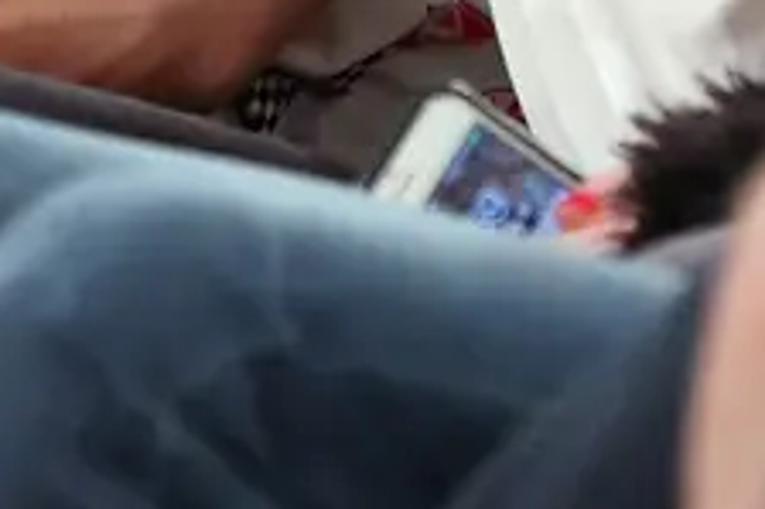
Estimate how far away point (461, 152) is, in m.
4.764
